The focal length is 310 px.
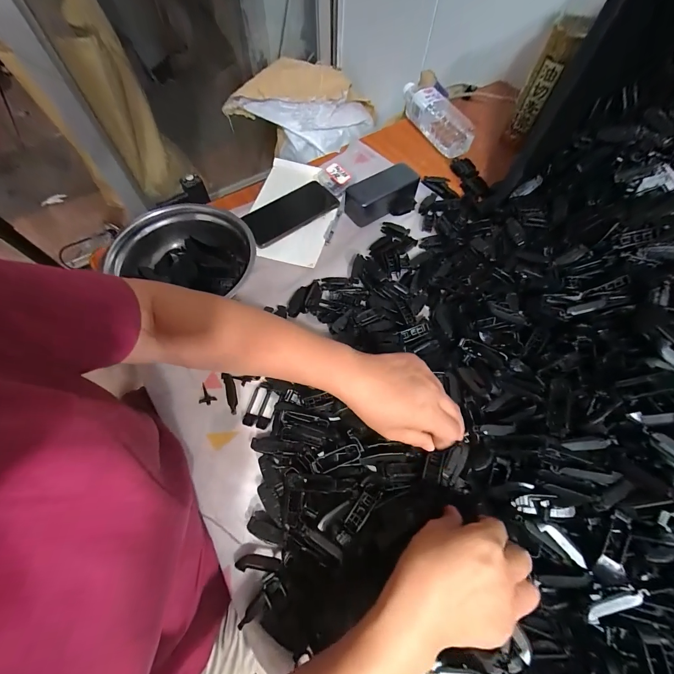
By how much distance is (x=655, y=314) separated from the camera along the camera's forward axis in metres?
0.322

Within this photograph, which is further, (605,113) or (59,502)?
(605,113)

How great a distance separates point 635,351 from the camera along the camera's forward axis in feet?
1.009

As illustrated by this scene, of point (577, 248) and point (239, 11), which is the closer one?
point (577, 248)

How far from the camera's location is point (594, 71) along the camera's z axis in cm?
35.6

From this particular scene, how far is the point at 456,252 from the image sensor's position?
0.486 meters

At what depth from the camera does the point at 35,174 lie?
1.202m

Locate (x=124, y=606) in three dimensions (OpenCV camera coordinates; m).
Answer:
(-0.129, 0.164, 0.190)

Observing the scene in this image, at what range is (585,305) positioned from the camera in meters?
0.359

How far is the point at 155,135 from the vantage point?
1171 millimetres

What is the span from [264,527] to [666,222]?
1.989 ft

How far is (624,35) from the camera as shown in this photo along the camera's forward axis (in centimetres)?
32.8

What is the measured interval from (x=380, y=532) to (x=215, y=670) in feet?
0.845

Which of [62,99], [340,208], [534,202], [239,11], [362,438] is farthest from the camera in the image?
[239,11]

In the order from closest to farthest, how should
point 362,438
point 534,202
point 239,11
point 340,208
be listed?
point 362,438 → point 534,202 → point 340,208 → point 239,11

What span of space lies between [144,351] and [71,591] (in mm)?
175

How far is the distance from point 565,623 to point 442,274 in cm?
40.2

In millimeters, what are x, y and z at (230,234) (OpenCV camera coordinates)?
(-166, -159, 481)

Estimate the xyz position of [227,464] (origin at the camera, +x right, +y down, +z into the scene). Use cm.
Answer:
(-12.9, 15.0, 36.7)

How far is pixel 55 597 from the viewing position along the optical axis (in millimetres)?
163

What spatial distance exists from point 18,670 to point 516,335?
46.4 centimetres

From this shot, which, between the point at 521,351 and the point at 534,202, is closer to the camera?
the point at 521,351

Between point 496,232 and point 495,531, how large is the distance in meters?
0.408
